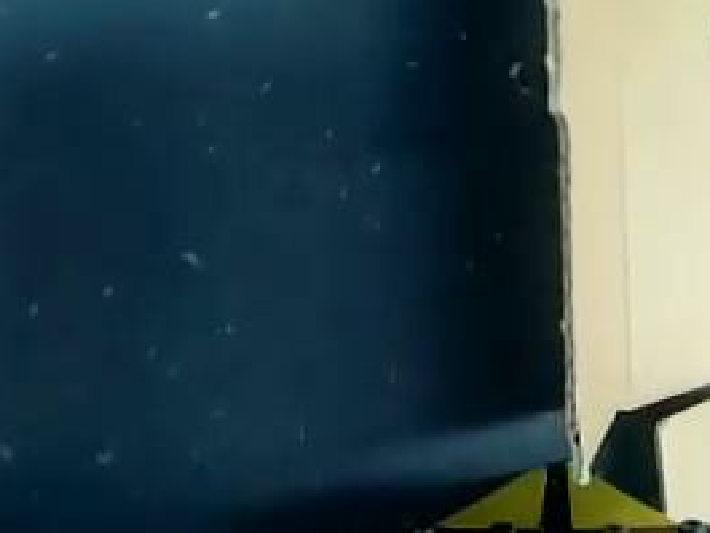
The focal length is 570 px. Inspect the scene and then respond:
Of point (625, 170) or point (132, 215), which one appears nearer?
point (132, 215)

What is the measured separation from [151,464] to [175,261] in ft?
0.099

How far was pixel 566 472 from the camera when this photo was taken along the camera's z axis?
9.6 centimetres

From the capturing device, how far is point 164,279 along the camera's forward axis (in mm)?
80

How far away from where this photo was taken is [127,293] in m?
0.078

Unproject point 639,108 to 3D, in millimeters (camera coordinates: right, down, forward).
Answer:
(56, -33, 101)

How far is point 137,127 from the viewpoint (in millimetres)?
78

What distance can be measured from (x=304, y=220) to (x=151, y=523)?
53 mm

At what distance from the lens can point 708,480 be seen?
0.096 meters

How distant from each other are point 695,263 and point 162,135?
4.26 inches

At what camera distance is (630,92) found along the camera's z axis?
3.97 inches

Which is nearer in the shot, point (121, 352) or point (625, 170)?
point (121, 352)

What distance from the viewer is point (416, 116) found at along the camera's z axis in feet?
0.293

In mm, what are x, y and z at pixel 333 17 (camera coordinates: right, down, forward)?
(-6, -39, 85)

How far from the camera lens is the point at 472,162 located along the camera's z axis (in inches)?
3.61

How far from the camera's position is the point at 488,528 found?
3.16 inches

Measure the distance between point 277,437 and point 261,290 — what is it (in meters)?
0.022

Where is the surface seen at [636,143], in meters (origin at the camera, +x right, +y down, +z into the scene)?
(0.055, -0.026, 0.102)

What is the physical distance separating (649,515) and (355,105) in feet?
0.265

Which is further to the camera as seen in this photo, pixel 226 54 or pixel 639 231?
pixel 639 231
